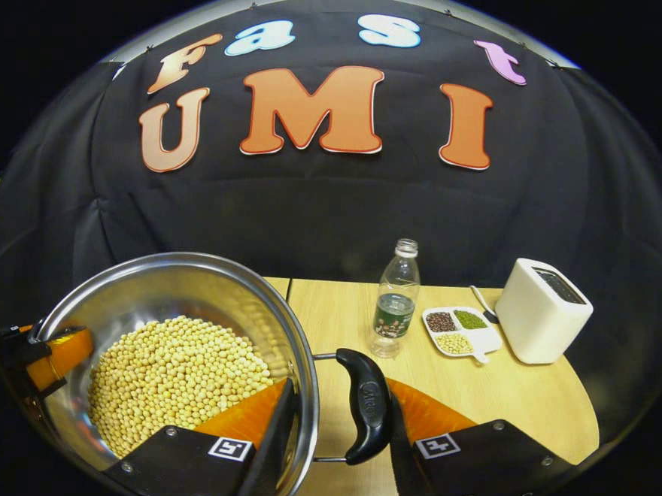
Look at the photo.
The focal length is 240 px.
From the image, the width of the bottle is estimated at 5.7 centimetres.
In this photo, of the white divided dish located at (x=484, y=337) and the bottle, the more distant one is the white divided dish.
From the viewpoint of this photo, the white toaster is 35.9 centimetres away.
